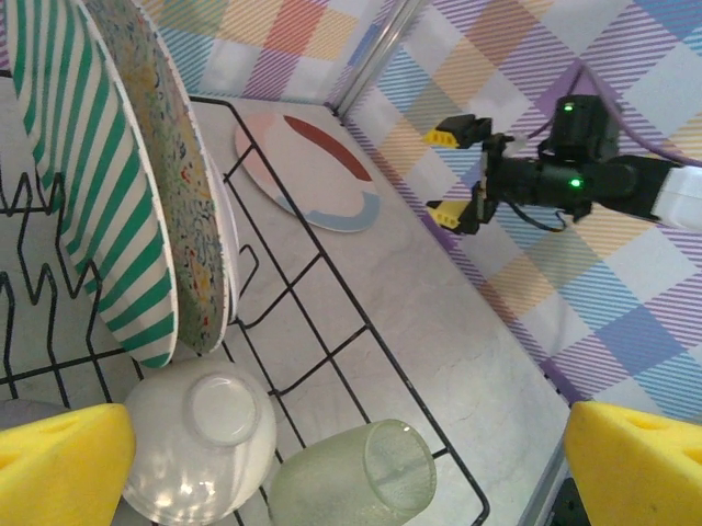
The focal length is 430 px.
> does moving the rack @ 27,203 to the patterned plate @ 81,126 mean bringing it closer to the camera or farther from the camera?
Closer.
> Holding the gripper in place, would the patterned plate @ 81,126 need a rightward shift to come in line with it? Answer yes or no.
Yes.
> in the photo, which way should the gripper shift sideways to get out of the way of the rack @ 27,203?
Right.
